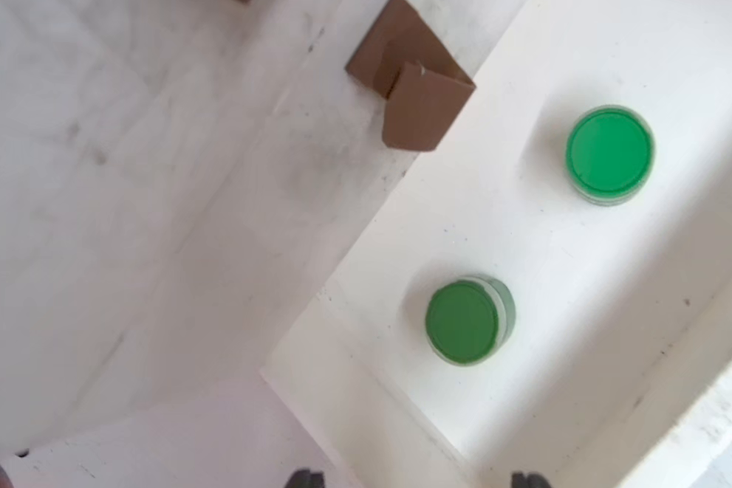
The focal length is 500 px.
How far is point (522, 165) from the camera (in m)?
0.236
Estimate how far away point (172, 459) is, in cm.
29.6
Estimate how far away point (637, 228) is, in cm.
21.9
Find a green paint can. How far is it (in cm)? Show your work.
Position in the image: (473, 305)
Edges: (452, 282), (488, 355)
Apparent size = √((488 - 452)² + (355 - 282)²) = 81 px
True size ≈ 3.2 cm
Depth = focal length · true size / apparent size = 500 · 3.2 / 81 = 19.8 cm
